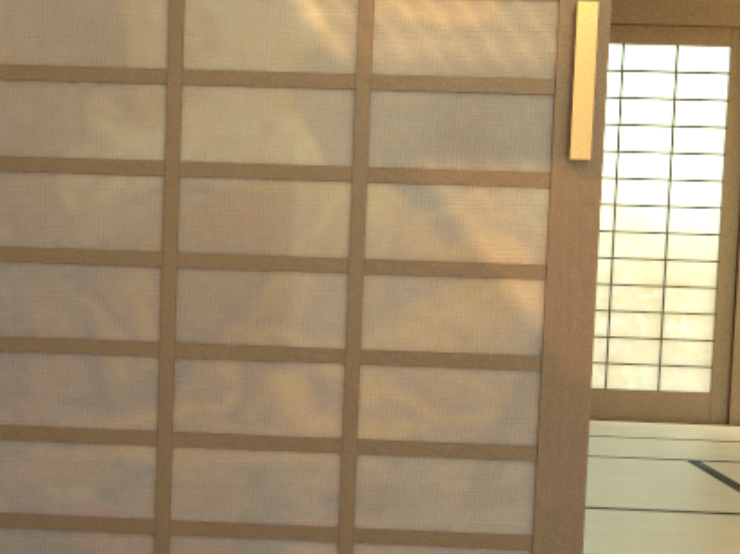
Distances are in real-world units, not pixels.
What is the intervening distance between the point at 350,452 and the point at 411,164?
1.92 ft

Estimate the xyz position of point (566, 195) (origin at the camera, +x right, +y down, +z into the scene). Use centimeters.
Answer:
(38, -16, 318)

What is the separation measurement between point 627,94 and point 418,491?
6341mm

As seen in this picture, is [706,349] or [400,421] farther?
[706,349]

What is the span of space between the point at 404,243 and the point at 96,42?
2.39 feet

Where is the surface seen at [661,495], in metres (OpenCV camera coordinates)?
(1.06, 0.80, 5.81)

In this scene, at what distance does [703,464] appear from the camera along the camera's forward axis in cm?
692

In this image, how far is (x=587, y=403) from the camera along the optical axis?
3.18 metres

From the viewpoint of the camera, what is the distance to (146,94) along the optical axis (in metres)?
3.20

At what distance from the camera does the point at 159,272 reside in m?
3.20

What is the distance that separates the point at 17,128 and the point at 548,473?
1265 mm

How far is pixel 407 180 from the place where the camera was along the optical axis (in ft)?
10.5

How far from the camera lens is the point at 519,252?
3191mm

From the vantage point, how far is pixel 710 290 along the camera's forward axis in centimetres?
920

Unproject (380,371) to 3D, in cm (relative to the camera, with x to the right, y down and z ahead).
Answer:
(2, 19, 319)

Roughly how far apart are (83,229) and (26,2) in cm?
46

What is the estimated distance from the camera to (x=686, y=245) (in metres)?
9.20

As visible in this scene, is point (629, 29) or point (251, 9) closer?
point (251, 9)

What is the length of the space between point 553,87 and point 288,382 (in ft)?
2.55

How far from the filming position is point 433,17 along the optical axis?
319cm

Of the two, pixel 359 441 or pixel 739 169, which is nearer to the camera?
pixel 359 441
